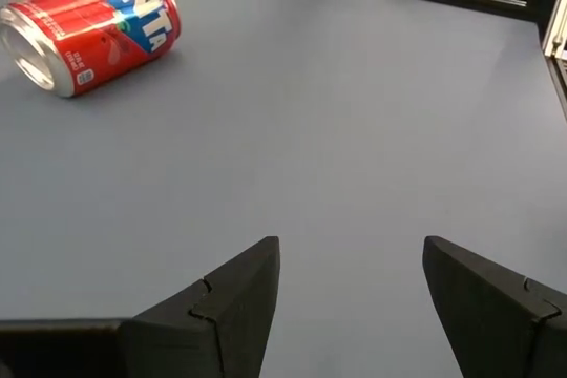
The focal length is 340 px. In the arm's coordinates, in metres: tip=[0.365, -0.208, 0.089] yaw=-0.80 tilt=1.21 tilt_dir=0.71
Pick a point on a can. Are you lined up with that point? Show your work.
Can: pixel (76, 41)
Spot straight below the gripper: (314, 362)
Offset right in the picture: about -0.195 m
Offset up in the picture: about 0.196 m
Picture right, in the arm's axes = (cos(yaw), sin(yaw)) = (cos(-0.80), sin(-0.80)) = (0.697, -0.717)
Picture up, in the arm's axes = (-sin(yaw), cos(yaw)) = (0.717, 0.697)
Move = offset right * picture right + offset up * picture up = -0.195 * (0.697, -0.717) + 0.196 * (0.717, 0.697) = (0.005, 0.276) m
Goal = tip + move = (0.365, -0.208) + (0.005, 0.276) = (0.370, 0.068) m
Distance to move = sqrt(0.005^2 + 0.276^2) = 0.276 m
Lined up (within 0.02 m)? 0.276 >= 0.02, so no
